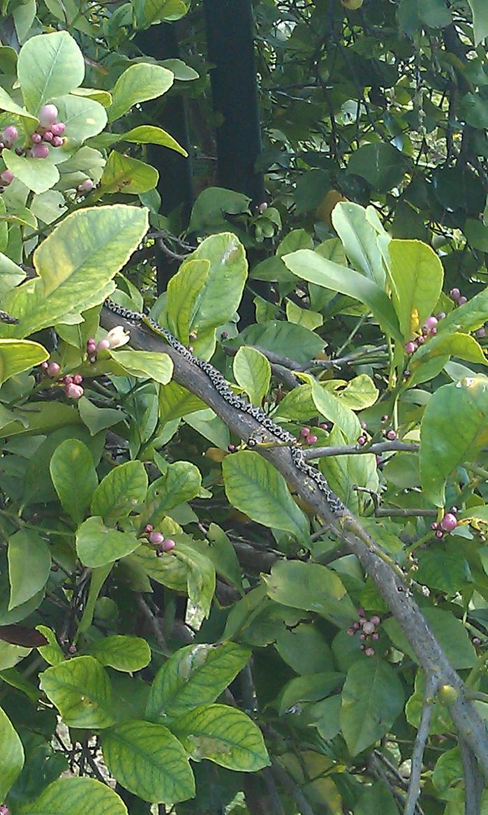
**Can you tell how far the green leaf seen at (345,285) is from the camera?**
867 millimeters from the camera.

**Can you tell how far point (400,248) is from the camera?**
821 millimeters from the camera.

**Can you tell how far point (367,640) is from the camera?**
914 millimeters from the camera.

